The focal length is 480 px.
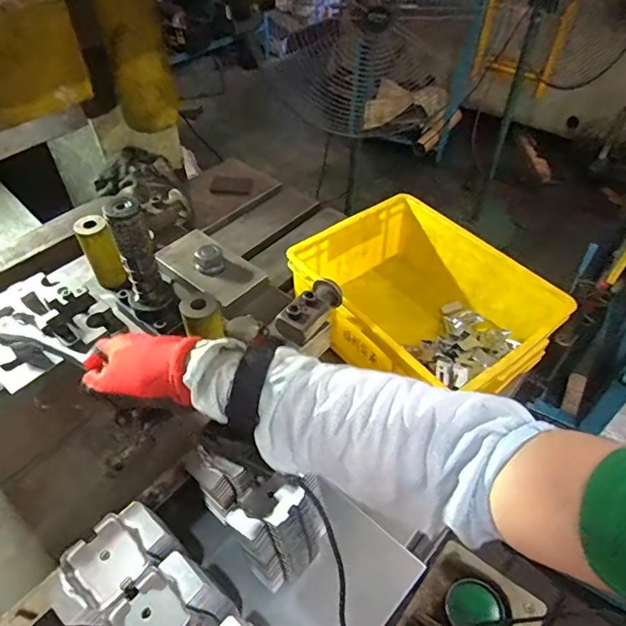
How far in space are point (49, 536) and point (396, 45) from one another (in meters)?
1.65

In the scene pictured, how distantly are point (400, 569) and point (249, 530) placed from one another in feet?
0.88

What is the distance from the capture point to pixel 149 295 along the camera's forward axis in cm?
59.5

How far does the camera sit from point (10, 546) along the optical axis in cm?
44.2

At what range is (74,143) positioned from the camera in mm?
974

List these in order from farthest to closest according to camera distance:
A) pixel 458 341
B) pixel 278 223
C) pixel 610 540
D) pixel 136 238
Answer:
pixel 278 223 > pixel 458 341 > pixel 136 238 > pixel 610 540

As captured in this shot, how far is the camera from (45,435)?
1.665ft

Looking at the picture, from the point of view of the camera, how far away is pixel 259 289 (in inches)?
25.33

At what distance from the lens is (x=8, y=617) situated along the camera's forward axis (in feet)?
1.34

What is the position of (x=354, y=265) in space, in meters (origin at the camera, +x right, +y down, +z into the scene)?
(0.074, -0.086, 0.868)

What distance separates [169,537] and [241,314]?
0.29m

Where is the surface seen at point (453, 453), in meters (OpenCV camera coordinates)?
(0.091, 0.091, 0.312)

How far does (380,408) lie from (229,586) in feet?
1.12

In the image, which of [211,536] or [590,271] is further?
[590,271]

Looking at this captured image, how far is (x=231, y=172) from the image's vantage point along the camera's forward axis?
1089mm

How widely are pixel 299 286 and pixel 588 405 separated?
67.9 centimetres

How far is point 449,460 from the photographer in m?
0.31

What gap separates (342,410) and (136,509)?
0.690ft

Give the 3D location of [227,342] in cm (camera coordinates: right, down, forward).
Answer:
(-6.5, 2.2, 36.4)

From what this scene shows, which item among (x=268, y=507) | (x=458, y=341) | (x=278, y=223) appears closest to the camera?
(x=268, y=507)

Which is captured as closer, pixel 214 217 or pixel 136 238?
pixel 136 238

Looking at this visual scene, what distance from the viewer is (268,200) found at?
3.447ft

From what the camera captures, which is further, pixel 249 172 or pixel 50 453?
pixel 249 172
